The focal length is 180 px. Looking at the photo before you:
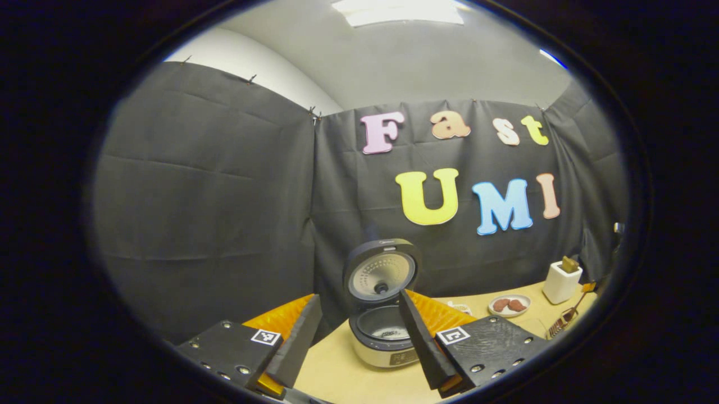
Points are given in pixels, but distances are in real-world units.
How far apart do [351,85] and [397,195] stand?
9.337 ft

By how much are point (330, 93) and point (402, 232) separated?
129.36 inches

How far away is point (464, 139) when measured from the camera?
3.034 ft

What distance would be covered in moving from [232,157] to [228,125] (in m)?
0.217

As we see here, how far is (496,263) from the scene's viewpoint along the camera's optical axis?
2.414ft

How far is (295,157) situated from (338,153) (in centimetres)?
29.8

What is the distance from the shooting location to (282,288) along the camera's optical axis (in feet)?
2.617

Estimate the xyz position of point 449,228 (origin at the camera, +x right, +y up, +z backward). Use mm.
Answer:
(483, -144, -872)

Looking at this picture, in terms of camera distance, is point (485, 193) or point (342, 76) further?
point (342, 76)

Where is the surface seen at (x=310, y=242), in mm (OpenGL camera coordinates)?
(-309, -262, -1067)

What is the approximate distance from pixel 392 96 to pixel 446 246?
125.00 inches

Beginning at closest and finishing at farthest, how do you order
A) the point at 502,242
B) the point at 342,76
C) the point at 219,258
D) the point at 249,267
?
the point at 219,258
the point at 249,267
the point at 502,242
the point at 342,76

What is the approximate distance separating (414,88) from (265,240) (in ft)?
10.836

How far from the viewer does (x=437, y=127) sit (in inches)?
39.49

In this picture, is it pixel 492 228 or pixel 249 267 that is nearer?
pixel 249 267

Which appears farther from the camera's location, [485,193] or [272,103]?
[272,103]

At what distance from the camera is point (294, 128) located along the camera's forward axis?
1112 millimetres

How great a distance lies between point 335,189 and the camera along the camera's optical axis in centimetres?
111.9

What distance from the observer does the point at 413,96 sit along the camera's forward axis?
2613 millimetres

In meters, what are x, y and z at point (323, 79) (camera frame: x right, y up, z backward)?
(-0.638, 2.482, -2.354)

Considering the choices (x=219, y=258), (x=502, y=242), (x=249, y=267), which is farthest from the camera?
(x=502, y=242)

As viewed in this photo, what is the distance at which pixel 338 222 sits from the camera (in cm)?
106.7

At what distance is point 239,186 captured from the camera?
2.359 ft
